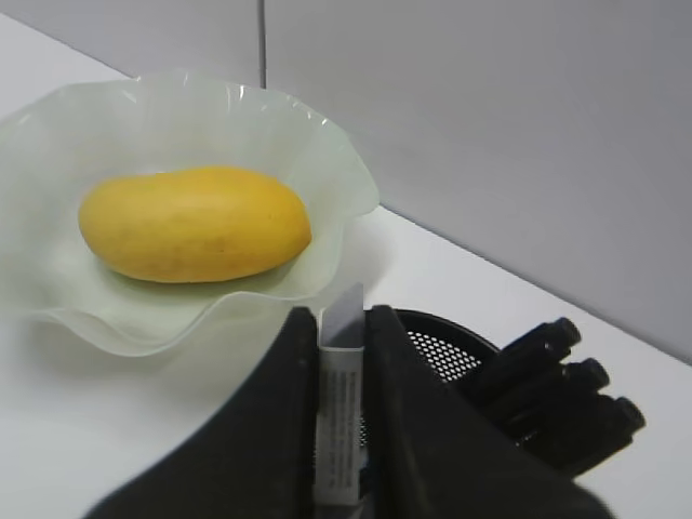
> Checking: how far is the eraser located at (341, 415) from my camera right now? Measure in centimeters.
Roughly 11.2 cm.
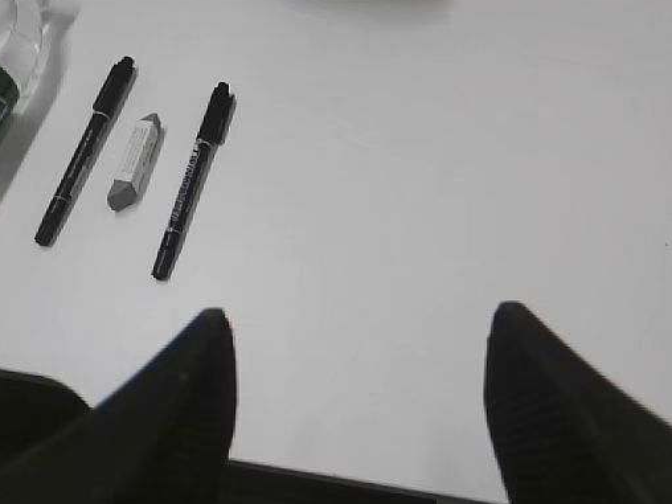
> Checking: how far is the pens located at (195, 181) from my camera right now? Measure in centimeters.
Roughly 38.4 cm.
